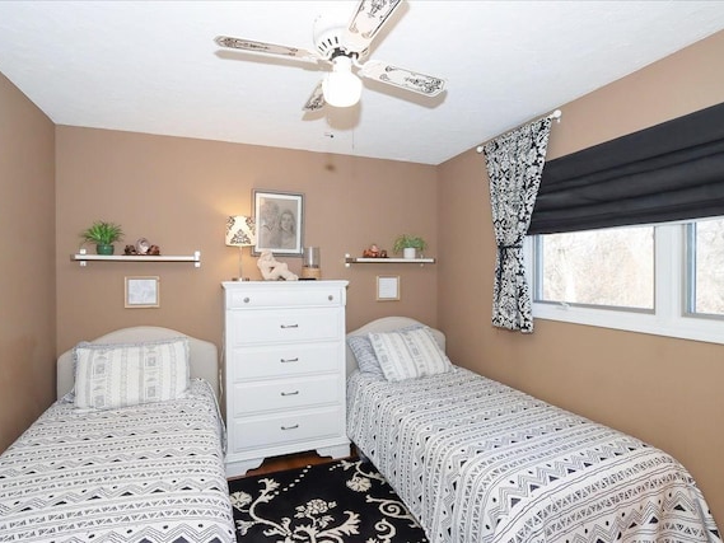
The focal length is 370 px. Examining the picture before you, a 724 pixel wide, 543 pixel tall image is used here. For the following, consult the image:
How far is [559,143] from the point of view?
238 centimetres

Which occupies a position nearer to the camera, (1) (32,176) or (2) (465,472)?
(2) (465,472)

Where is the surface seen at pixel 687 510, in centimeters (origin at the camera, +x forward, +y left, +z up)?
(169, -143, -105)

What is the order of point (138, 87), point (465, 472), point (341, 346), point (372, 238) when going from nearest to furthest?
1. point (465, 472)
2. point (138, 87)
3. point (341, 346)
4. point (372, 238)

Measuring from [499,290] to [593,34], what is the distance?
5.34ft

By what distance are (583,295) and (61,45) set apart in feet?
10.2

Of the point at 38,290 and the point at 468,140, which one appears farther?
the point at 468,140

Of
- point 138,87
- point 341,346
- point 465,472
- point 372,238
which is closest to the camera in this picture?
point 465,472

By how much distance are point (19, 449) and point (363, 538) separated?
172 cm

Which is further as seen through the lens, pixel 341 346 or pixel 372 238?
pixel 372 238

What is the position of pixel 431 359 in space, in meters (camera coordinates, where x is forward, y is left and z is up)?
(2.96, -0.55, -0.69)

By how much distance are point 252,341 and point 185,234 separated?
1004 mm

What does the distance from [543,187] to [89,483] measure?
2.83 m

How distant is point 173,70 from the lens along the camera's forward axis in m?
1.88

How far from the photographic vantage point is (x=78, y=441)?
69.0 inches

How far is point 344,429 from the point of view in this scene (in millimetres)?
2817

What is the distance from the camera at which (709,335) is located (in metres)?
1.73

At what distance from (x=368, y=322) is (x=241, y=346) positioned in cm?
122

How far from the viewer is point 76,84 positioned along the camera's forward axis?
6.56 ft

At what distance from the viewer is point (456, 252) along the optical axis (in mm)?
3391

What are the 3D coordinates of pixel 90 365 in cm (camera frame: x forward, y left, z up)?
(223, 167, -58)

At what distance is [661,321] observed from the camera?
1.93m

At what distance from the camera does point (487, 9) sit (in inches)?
58.6
